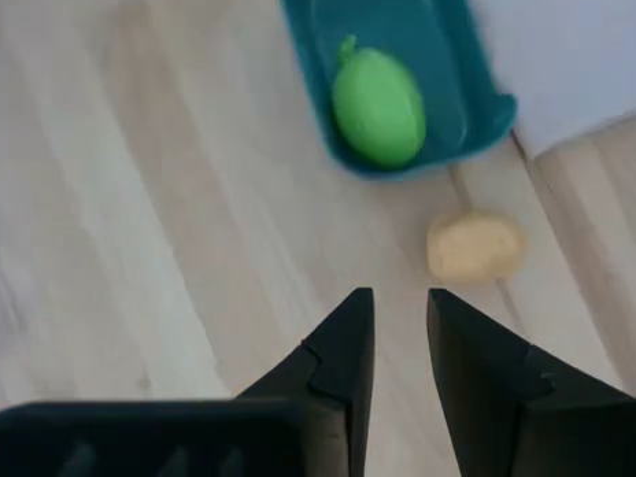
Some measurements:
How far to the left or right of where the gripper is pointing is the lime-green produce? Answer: 0.1 centimeters left.
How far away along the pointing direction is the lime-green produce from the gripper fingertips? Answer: 16.1 centimeters.
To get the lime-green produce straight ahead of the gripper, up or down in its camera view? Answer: Up.
